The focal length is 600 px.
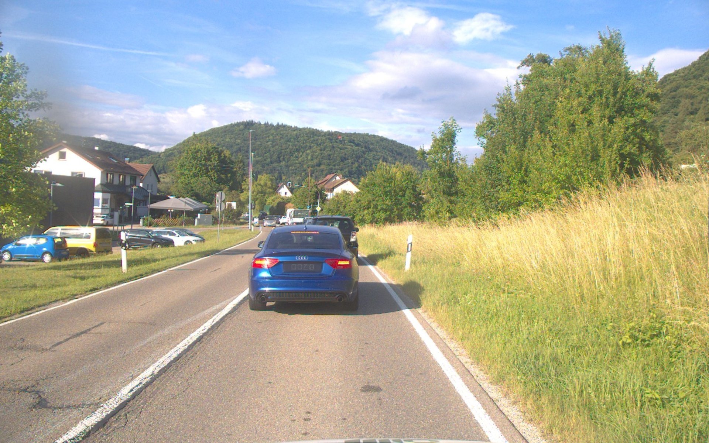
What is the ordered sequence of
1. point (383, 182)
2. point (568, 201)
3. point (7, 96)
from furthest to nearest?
point (383, 182) → point (7, 96) → point (568, 201)

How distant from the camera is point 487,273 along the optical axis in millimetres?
13302

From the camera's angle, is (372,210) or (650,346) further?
(372,210)

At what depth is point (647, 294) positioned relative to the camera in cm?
772

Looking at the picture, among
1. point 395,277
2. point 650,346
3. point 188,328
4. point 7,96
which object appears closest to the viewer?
point 650,346

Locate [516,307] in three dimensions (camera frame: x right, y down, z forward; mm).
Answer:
(2332, 1280, 8933)

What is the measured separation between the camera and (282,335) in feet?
26.3

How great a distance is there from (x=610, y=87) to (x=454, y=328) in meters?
19.9

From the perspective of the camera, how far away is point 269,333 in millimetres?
8044

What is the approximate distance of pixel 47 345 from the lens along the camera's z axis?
22.9ft

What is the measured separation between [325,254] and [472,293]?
2.69 meters

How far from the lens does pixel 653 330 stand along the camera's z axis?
268 inches

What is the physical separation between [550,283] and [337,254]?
12.1 feet

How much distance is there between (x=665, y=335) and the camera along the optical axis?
21.7ft

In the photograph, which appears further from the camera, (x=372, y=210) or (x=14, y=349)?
(x=372, y=210)

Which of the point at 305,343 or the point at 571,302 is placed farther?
the point at 571,302

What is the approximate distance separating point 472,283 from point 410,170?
5970cm

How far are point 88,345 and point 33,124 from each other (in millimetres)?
17004

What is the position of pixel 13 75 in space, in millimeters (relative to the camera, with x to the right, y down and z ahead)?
(-11679, -4577, 20049)

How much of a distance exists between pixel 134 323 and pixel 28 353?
203 cm

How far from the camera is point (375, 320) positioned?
29.9 ft

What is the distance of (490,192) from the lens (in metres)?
24.0

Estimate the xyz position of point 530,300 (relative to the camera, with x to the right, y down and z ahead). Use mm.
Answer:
(2761, 1277, 9684)
